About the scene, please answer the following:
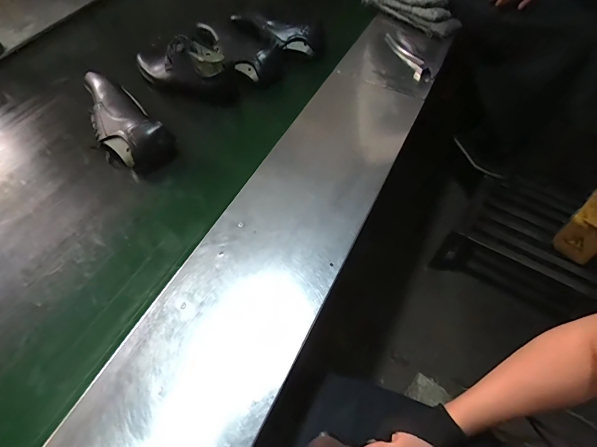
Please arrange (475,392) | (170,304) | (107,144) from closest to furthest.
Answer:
(475,392) < (170,304) < (107,144)

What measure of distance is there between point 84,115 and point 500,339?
147.8cm

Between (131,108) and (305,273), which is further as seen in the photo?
(131,108)

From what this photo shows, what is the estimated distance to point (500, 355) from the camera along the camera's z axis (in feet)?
4.263

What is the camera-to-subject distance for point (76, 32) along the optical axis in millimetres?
1054

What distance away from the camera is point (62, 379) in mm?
495

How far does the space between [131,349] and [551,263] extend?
48.23 inches

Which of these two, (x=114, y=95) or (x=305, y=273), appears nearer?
(x=305, y=273)

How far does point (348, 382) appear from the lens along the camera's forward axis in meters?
0.600

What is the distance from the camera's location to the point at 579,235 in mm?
1053

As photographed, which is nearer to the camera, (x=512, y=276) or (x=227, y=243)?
(x=227, y=243)

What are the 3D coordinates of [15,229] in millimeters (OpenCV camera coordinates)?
(-500, 10, 629)

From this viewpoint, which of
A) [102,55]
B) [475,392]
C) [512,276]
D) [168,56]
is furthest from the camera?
[512,276]

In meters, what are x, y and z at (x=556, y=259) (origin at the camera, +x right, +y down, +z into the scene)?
(0.819, 0.113, 1.131)

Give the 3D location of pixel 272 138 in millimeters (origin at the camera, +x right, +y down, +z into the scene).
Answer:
(-67, -217, 907)

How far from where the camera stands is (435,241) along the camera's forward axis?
126.8cm

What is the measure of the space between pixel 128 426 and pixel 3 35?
102.3 centimetres

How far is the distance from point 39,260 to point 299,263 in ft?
1.427

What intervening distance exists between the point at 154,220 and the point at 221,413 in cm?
34.3

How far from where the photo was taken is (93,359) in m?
0.507

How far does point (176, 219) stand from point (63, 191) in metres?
0.248

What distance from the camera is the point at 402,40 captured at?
0.886m

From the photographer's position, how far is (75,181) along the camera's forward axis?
695 mm
